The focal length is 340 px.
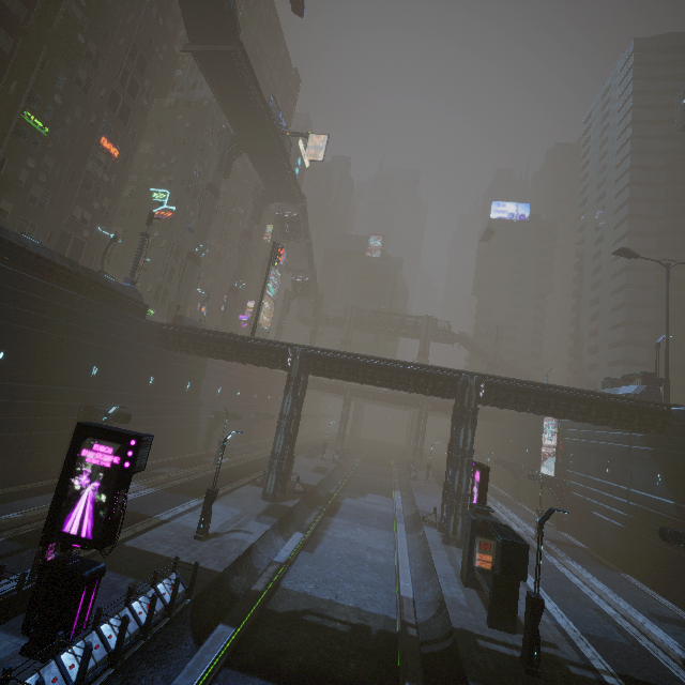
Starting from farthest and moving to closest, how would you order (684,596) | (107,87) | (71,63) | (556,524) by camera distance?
(556,524) → (107,87) → (71,63) → (684,596)

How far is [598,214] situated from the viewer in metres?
65.1

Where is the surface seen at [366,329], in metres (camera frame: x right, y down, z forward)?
(5.50, -3.06, 78.25)

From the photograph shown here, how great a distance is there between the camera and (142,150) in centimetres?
4881

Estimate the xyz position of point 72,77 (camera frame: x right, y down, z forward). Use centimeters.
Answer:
(-2297, -2251, 2911)

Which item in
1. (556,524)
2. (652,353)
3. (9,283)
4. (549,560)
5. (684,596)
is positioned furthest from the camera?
(652,353)

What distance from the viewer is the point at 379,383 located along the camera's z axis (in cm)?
2694

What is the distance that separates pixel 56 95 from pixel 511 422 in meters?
64.6

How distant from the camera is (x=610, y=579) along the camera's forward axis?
75.8 ft

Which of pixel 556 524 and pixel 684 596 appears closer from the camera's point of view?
pixel 684 596

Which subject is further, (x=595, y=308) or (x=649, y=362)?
(x=595, y=308)

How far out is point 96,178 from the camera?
32625mm

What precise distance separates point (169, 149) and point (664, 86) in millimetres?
82100

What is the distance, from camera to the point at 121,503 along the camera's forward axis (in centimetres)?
998

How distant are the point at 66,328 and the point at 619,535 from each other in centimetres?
4215

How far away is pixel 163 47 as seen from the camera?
39.8 metres

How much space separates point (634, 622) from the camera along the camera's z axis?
57.5 ft

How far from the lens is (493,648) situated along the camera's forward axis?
13.3 metres

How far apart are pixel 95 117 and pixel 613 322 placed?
72725 mm

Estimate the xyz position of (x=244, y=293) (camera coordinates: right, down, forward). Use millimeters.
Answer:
(-18371, -9136, 64250)

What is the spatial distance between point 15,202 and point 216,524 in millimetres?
28659

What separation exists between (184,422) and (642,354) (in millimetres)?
63265
